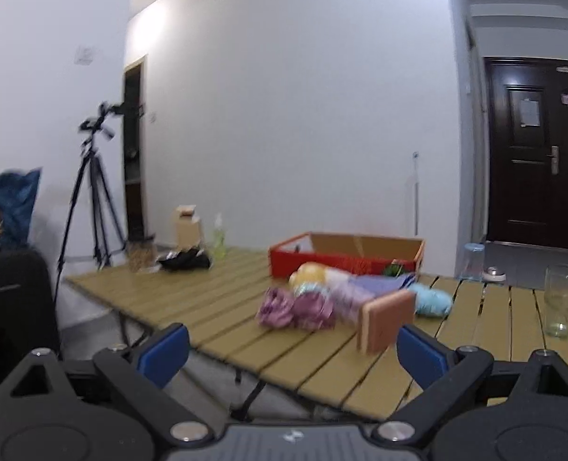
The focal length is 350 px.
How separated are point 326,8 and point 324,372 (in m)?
2.24

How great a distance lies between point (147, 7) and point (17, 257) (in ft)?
11.23

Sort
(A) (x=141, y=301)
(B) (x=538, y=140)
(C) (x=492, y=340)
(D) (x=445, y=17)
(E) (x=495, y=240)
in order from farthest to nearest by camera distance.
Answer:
(E) (x=495, y=240), (B) (x=538, y=140), (D) (x=445, y=17), (A) (x=141, y=301), (C) (x=492, y=340)

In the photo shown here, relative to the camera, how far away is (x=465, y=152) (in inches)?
69.89

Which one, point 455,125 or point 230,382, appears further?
point 455,125

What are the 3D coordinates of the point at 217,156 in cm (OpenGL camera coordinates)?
(-51.8, 58.3, -269.0)

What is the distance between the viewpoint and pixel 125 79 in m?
3.65

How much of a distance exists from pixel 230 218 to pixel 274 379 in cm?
234.6

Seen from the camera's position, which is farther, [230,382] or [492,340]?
[230,382]

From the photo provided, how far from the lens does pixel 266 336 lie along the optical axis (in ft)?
1.69

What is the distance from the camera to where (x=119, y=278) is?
0.82m

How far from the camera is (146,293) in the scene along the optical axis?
715mm

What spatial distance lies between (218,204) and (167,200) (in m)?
0.74

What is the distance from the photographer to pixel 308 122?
7.076 ft

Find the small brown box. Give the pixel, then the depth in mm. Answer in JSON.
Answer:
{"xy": [386, 320], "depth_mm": 453}

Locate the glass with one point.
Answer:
(566, 301)

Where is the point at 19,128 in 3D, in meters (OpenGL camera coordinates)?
(-1.146, 0.454, -1.159)

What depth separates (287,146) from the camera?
2282mm

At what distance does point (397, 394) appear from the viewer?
1.153ft
